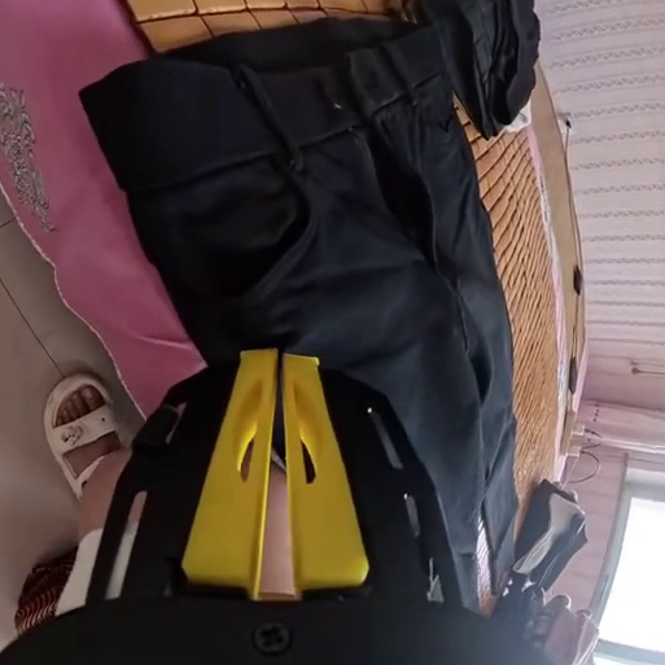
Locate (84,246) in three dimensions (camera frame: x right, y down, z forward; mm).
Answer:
(-170, -62, 213)

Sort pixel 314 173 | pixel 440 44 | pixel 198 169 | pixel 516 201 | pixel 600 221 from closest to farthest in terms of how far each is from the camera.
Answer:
pixel 198 169 → pixel 314 173 → pixel 440 44 → pixel 516 201 → pixel 600 221

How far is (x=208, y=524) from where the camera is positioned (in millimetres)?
63

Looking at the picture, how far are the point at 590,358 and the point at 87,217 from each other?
287.5 centimetres

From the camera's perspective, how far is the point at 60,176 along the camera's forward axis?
180 mm

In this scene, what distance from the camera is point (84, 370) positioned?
0.560 meters

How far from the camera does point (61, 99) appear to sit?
0.136m

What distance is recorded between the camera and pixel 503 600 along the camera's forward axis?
86.3 centimetres

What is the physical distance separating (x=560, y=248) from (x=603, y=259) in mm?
1072

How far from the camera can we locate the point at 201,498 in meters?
0.068

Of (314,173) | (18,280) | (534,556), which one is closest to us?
(314,173)

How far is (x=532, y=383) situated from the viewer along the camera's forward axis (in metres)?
0.806

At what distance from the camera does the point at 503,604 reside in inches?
33.42

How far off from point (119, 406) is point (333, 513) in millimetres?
664

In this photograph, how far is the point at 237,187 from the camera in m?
0.167

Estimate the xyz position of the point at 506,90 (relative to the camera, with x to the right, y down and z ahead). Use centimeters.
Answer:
(22.1, -29.6, 37.0)

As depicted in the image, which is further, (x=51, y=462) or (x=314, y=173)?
(x=51, y=462)

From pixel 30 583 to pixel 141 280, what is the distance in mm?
696

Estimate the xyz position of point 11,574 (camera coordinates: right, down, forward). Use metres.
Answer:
(-0.590, 0.456, 0.409)

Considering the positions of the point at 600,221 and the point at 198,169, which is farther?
the point at 600,221

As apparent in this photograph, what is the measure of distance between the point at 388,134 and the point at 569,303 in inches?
57.02

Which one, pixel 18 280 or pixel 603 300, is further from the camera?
pixel 603 300

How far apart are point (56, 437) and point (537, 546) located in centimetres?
122.2
